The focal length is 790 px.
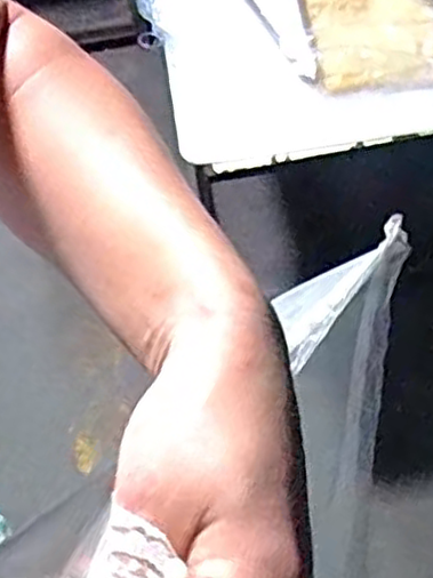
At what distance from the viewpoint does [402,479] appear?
1.53 meters

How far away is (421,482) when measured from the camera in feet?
5.01

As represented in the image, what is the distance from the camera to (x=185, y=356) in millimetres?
285

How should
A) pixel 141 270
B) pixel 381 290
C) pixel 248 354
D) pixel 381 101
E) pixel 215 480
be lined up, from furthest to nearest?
pixel 381 101, pixel 381 290, pixel 141 270, pixel 248 354, pixel 215 480

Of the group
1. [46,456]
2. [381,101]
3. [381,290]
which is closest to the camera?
[381,290]

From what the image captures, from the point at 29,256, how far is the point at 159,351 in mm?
1500

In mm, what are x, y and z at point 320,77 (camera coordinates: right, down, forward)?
(122, -250, 916)

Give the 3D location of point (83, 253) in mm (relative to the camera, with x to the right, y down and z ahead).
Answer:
(-58, -16, 349)

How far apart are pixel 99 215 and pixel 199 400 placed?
4.42 inches

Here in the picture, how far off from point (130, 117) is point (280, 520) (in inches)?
8.31

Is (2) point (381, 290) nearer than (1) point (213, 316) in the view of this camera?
No

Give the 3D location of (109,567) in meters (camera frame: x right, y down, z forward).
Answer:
(-0.033, 0.085, 0.250)

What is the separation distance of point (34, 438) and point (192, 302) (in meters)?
1.40

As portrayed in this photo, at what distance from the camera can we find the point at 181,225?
32.6cm

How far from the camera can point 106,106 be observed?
0.38 meters

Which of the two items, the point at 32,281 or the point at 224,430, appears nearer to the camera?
the point at 224,430

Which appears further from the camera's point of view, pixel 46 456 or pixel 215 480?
pixel 46 456

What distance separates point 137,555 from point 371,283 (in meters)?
0.61

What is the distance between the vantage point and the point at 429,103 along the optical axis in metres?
0.91

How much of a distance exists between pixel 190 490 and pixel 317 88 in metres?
0.74

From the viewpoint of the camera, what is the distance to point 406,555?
4.784 ft

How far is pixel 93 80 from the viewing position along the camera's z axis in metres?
0.40

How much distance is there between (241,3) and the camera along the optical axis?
3.316ft
